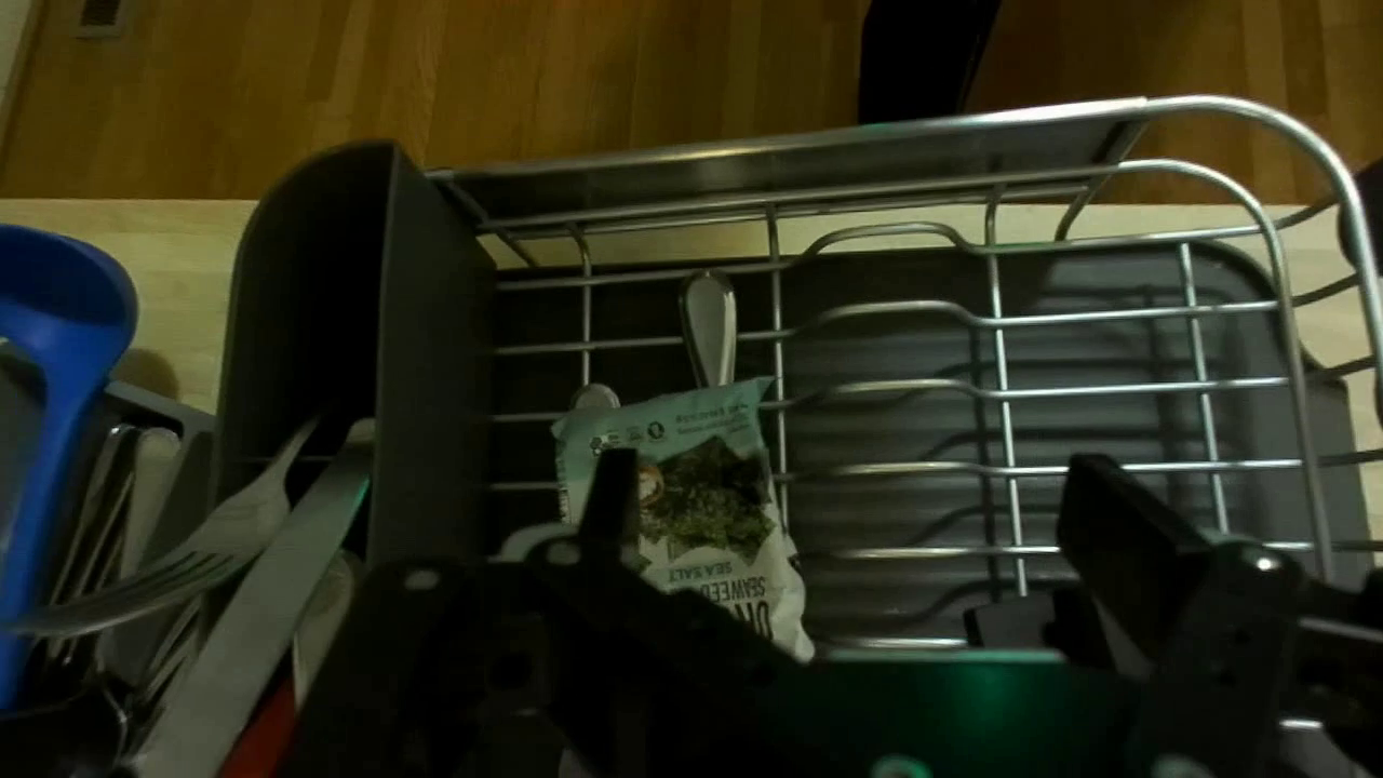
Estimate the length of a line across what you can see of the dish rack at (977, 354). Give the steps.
True span ≈ 20.0 cm
Edge pixels: (785, 138), (814, 637)
Apparent span = √((814 − 785)² + (637 − 138)²) = 500 px
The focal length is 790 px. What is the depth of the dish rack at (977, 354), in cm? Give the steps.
Depth = focal length × true span ÷ apparent span = 790 × 20.0 ÷ 500 = 31.6 cm
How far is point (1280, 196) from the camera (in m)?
1.238
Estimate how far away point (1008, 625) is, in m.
0.266
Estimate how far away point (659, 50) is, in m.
1.472
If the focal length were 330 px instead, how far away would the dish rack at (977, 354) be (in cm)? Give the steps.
Depth = focal length × true span ÷ apparent span = 330 × 20.0 ÷ 500 = 13.2 cm
